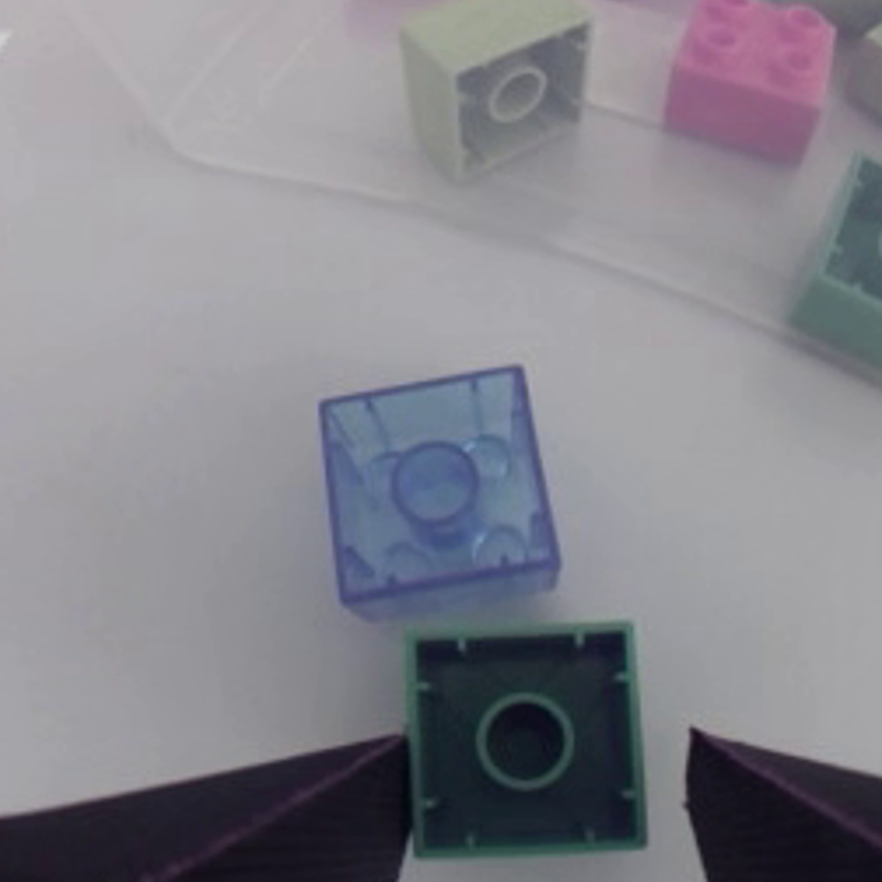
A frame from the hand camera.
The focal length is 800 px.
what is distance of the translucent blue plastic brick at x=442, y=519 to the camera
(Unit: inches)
around 4.4 inches
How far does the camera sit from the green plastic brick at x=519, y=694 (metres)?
around 0.123 metres
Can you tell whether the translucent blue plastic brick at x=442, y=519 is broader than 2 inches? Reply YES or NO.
NO
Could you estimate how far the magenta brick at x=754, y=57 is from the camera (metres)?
around 0.137 metres
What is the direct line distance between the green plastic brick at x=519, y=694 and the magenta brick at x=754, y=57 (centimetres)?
around 13.2 centimetres
